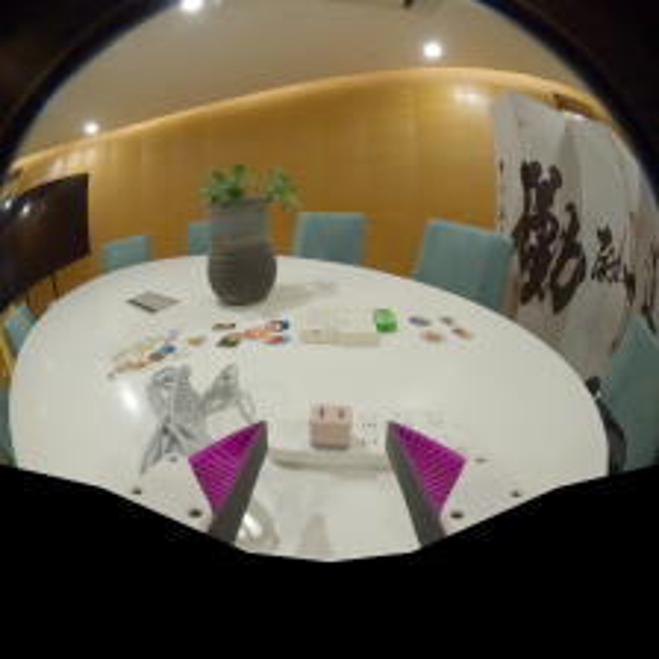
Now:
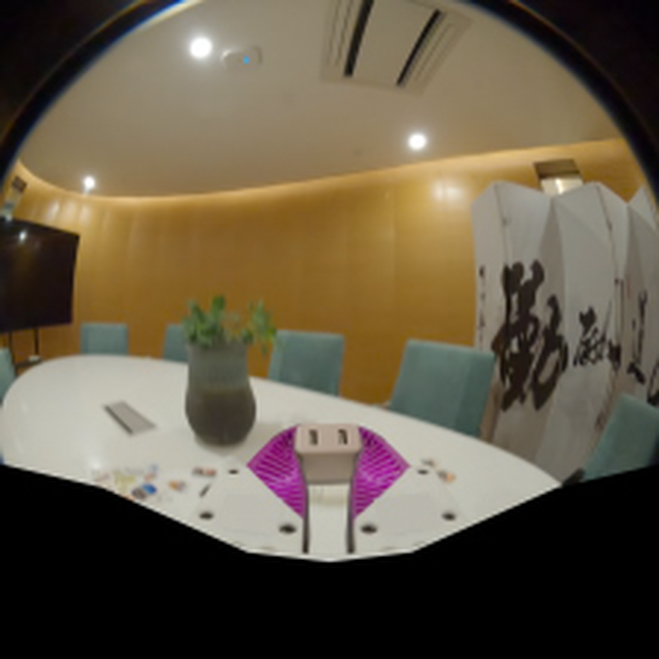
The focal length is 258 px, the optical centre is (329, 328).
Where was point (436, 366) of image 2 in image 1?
[456, 244]
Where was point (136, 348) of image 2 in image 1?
[158, 258]
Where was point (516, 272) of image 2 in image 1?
[534, 169]
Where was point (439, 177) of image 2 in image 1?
[459, 83]
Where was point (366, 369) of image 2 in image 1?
[388, 255]
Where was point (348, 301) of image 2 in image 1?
[370, 188]
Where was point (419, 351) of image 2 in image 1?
[439, 229]
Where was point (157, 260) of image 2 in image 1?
[171, 171]
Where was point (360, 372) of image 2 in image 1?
[383, 258]
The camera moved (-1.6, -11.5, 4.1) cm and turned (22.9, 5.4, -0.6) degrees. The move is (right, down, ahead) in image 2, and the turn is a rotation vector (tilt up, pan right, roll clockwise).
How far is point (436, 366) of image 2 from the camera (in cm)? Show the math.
In image 1: (456, 244)
Lens distortion: too large to triangulate
Depth by eye ≈ 113.5 cm
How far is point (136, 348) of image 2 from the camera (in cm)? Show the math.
In image 1: (158, 258)
Lens distortion: too large to triangulate
Depth by eye ≈ 255.5 cm
